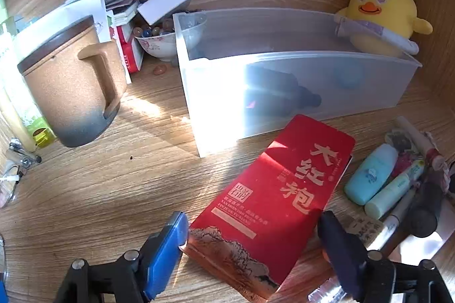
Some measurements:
Width across the red packet near (254, 231), please. Answer in a sentence.
=> My estimate is 5.2 centimetres.
Work out which of the brown mug near (90, 69) and the red packet near (254, 231) is closer to the camera. Answer in a sentence.
=> The red packet is closer.
